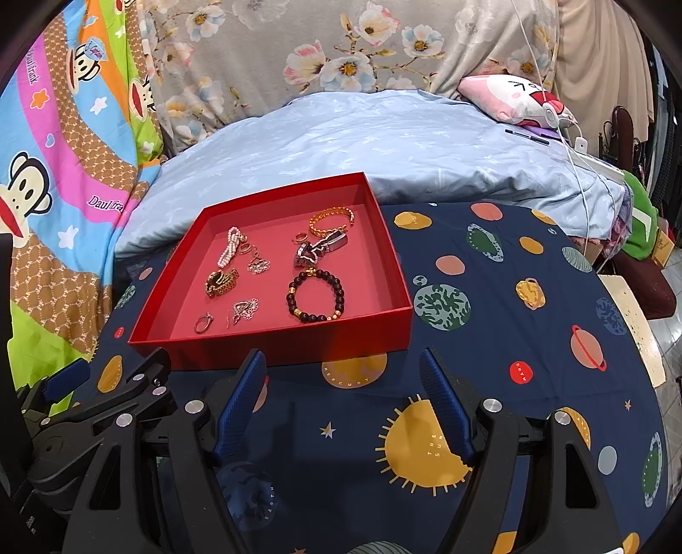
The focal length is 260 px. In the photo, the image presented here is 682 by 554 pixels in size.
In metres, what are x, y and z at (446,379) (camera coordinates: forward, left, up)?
(0.086, -0.037, -0.033)

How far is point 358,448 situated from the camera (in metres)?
0.146

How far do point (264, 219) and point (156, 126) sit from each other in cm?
83.2

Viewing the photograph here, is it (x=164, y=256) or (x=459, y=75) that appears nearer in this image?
(x=164, y=256)

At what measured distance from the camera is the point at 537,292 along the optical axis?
0.682 ft

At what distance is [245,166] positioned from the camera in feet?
1.555

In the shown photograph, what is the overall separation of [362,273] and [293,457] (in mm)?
176

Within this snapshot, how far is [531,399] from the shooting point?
5.62 inches

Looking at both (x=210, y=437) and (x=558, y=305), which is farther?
(x=558, y=305)

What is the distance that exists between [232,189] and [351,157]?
0.212 meters

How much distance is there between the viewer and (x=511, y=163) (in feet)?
1.167

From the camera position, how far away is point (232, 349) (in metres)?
0.178

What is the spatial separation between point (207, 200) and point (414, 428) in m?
0.432

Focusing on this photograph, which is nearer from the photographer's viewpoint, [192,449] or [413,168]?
[192,449]

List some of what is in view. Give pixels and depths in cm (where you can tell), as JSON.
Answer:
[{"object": "cloth", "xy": [490, 341], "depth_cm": 18.4}, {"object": "dark bead bracelet", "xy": [316, 294]}, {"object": "pink plush", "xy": [516, 102], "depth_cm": 55.2}, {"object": "red tray", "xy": [273, 347], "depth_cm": 17.8}, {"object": "silver ring", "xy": [203, 322]}]

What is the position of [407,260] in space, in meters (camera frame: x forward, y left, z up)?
(0.265, -0.066, 0.027)

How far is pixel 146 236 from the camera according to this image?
1.178ft

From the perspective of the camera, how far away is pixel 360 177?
0.331 metres
